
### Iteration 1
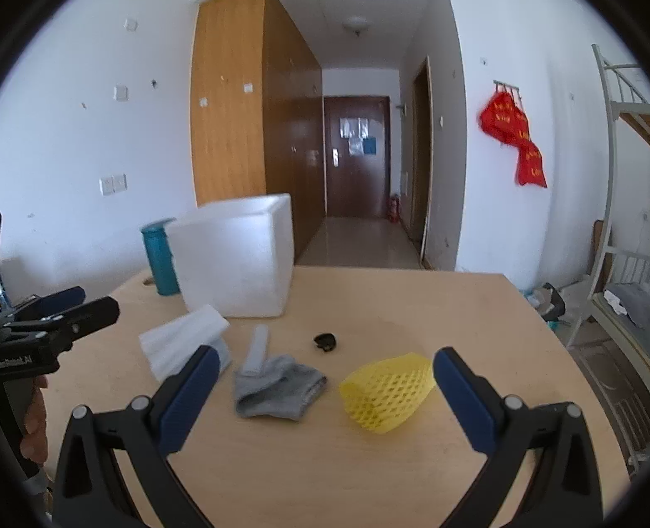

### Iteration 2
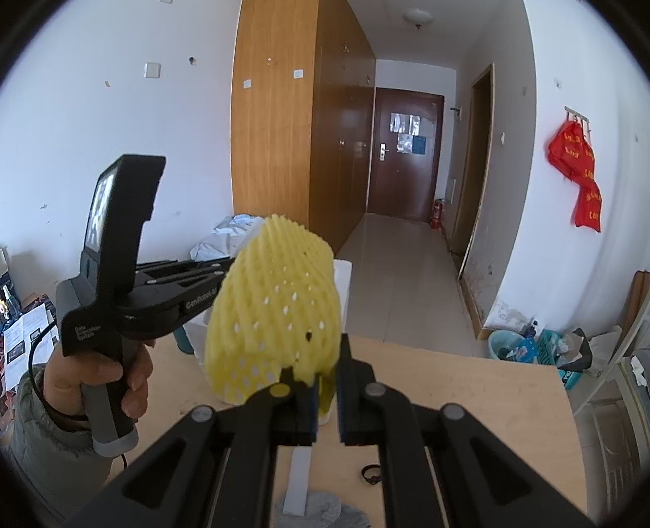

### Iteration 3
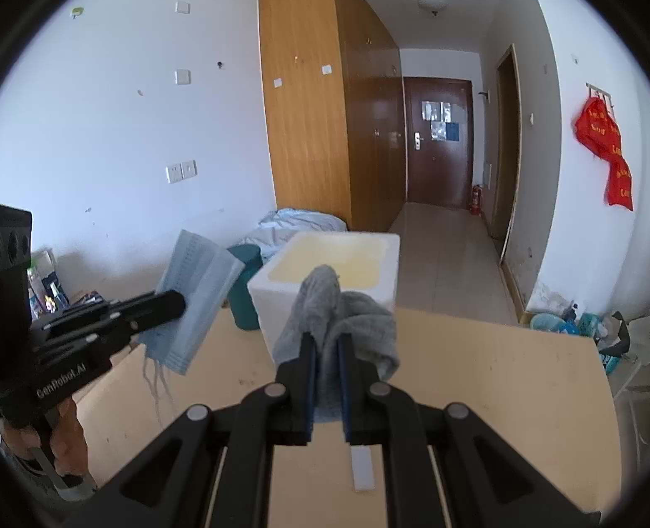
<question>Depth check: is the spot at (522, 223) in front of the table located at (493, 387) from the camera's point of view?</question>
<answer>nope</answer>
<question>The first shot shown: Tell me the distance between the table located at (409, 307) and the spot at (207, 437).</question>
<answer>approx. 0.342 m</answer>
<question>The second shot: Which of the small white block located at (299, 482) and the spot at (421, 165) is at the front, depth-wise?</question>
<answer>the small white block located at (299, 482)</answer>
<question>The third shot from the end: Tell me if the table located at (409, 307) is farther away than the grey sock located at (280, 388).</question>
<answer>yep</answer>
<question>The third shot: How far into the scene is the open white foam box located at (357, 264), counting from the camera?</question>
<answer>approx. 0.418 m</answer>
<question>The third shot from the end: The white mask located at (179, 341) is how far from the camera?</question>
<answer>approx. 0.262 m</answer>
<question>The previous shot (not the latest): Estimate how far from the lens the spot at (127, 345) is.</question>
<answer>approx. 0.110 m</answer>
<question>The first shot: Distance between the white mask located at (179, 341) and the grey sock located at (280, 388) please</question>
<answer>approx. 0.135 m</answer>
